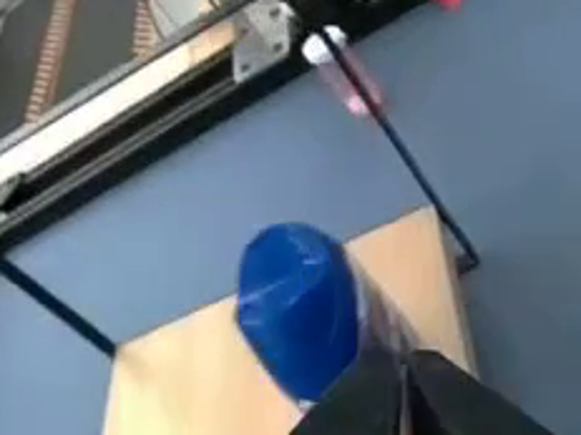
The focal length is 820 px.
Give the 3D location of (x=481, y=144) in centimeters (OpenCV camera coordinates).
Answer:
(11.3, -4.3, 47.8)

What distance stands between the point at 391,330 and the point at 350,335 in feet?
0.09

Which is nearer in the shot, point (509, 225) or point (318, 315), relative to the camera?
point (318, 315)

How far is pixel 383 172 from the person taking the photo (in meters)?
0.51

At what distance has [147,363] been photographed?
17.31 inches

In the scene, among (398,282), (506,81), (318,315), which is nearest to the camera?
(318,315)

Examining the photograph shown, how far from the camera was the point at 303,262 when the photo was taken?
0.906ft

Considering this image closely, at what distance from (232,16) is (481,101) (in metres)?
0.27

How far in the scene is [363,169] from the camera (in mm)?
523

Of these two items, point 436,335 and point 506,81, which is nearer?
point 436,335

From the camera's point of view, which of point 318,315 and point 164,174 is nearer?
point 318,315

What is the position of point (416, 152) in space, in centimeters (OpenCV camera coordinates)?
(7.9, -4.0, 50.5)

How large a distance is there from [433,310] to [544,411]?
6.5cm

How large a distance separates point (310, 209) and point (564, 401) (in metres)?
0.23

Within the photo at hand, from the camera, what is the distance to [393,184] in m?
0.50

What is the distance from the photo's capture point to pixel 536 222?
417 mm

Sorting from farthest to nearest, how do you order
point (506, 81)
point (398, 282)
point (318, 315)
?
point (506, 81), point (398, 282), point (318, 315)

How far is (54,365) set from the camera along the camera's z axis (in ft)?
1.89

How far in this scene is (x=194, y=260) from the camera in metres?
0.56

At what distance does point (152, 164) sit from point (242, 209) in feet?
0.47

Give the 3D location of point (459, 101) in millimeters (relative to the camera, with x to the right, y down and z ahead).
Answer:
(107, -73, 513)

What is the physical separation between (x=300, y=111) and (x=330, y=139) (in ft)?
0.18

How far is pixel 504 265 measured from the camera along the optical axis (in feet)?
1.35
